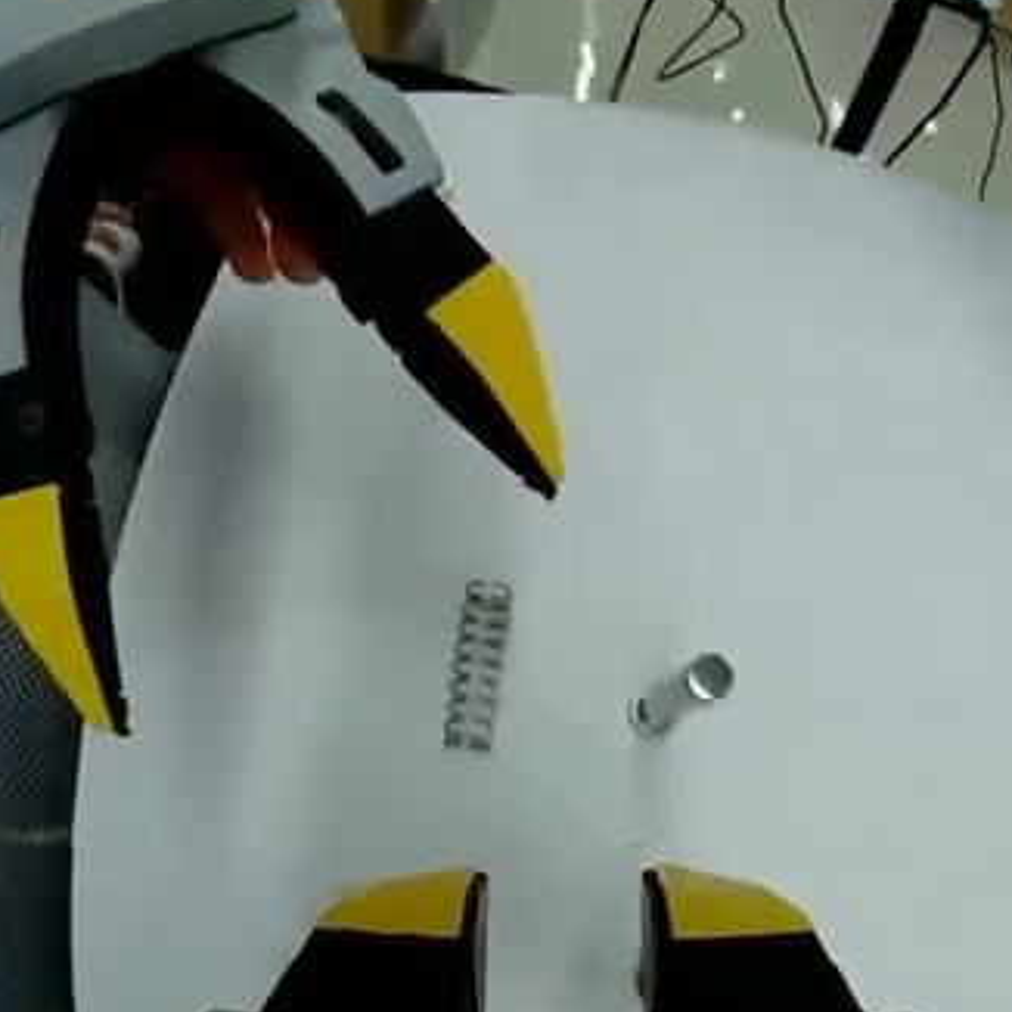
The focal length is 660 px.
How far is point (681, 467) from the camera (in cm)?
23.8
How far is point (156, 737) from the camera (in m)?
0.19
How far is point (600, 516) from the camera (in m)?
0.23
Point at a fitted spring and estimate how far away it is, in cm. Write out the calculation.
Pixel: (492, 600)
Edges: (465, 748), (489, 582)
Size in pixels = √((489 − 465)² + (748 − 582)²) = 168 px
Actual size ≈ 5.3 cm
Distance from the camera = focal length × actual size / size in pixels = 660 × 5.3 / 168 = 20.8 cm
